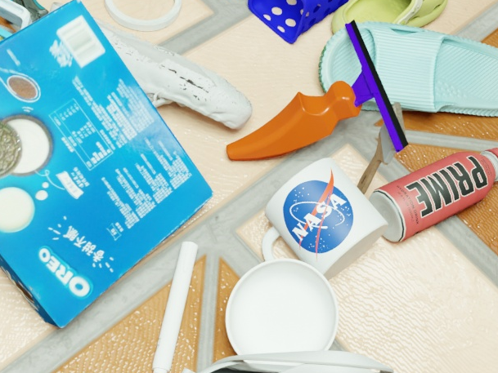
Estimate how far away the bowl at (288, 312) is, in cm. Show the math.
Endpoints: (225, 311), (338, 311)
Actual size: about 10.6 cm
Size in pixels = 338 - 225 = 113 px
Focal length: about 750 px
Distance from the camera = focal length * actual size / size in pixels = 750 * 10.6 / 113 = 70.4 cm
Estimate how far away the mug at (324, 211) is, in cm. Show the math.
Endpoints: (265, 260), (353, 182)
Actual size: about 11.9 cm
Size in pixels = sqrt((353 - 265)^2 + (260 - 182)^2) = 118 px
Distance from the camera = focal length * actual size / size in pixels = 750 * 11.9 / 118 = 75.6 cm
